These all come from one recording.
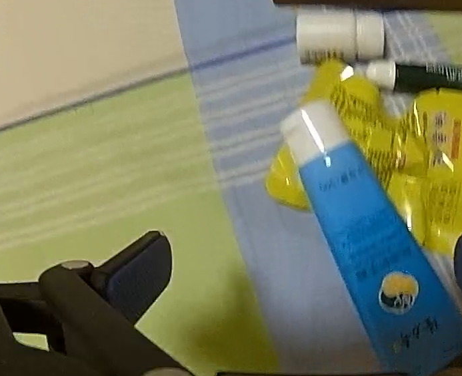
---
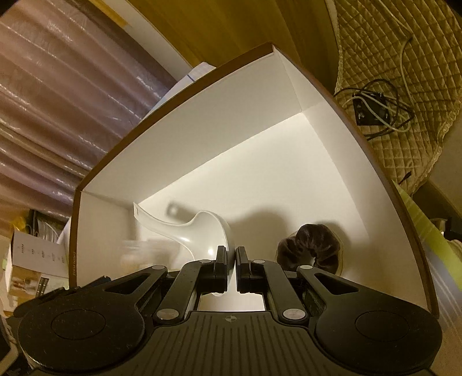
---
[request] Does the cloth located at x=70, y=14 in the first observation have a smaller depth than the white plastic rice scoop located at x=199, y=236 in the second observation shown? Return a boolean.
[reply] False
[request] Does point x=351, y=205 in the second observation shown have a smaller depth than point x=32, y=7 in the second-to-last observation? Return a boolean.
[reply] True
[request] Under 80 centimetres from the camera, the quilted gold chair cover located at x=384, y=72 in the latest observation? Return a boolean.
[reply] True
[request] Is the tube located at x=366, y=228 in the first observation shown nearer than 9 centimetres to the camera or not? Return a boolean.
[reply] False
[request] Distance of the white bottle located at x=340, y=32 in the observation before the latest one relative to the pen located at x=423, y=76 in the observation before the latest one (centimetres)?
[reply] Roughly 5.0 centimetres.
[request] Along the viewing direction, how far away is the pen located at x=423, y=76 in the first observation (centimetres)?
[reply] Roughly 24.0 centimetres.
